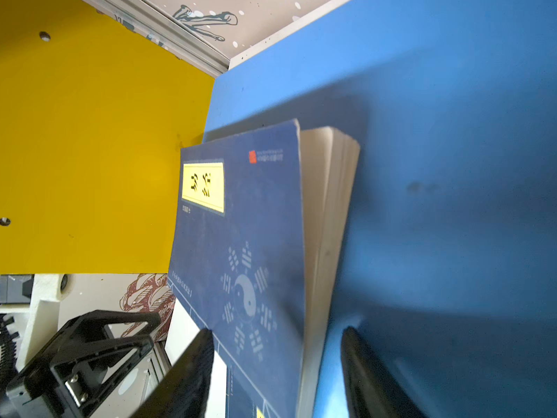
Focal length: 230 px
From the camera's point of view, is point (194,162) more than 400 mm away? no
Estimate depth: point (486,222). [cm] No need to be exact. 7 cm
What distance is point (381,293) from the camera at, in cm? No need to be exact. 9 cm
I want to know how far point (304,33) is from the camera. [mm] 150 mm
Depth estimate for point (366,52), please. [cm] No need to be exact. 11 cm
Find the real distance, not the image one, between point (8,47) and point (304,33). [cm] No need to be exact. 20 cm
